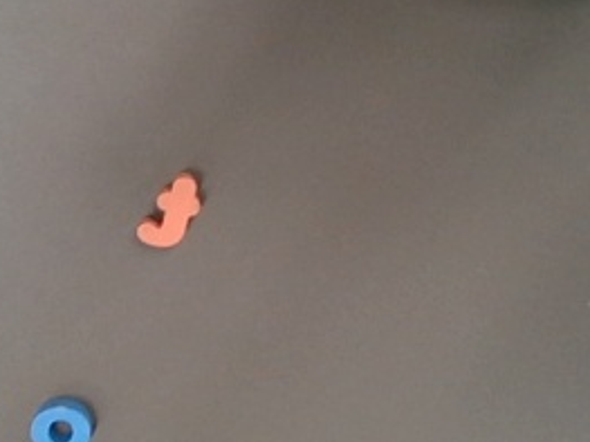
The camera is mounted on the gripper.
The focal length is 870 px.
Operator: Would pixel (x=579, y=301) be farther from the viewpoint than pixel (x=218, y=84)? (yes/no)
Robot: Yes
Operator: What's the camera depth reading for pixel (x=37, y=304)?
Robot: 34.8 cm
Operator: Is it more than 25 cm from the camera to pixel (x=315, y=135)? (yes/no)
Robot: Yes
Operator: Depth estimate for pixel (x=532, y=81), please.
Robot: 35.2 cm
